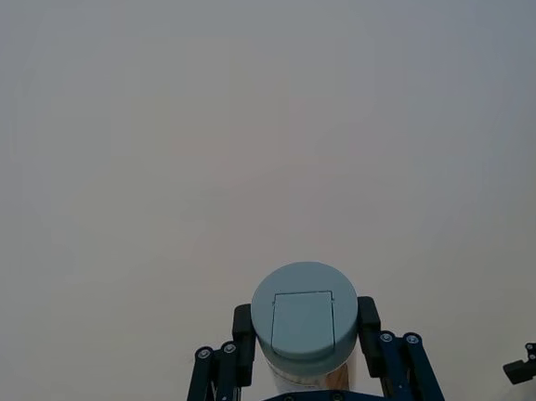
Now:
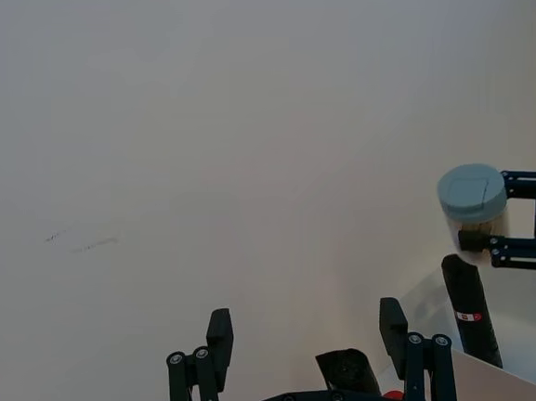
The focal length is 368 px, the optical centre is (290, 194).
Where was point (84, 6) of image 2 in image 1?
[211, 163]
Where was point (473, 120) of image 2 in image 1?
out of view
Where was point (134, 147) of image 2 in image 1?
[250, 272]
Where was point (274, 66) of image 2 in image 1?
[358, 187]
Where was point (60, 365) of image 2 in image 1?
out of view
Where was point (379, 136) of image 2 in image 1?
[456, 236]
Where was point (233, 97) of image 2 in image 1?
[327, 218]
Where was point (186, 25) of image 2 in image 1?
[285, 165]
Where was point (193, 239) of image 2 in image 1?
hidden
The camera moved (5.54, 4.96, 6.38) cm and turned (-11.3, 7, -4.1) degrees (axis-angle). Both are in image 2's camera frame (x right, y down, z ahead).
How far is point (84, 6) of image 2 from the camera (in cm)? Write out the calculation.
In image 1: (211, 163)
Lens distortion: small
Corrected for the turn = (211, 163) rotated by (11.3, -7, 4.1) degrees = (164, 77)
Disparity in x = 164 - 84 = 80 px
Pixels from centre = 164 - 290 = -126 px
Depth = (focal length · move right - pixels from centre · move ahead) / disparity = (368 · 5.54 - (-126) · 6.38) / 80 = (2038.72 - (-803.88)) / 80 = 2842.6 / 80 = 35.5 cm
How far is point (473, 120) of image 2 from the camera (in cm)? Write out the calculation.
In image 1: out of view, so can't triangulate
Depth ≈ 62.1 cm
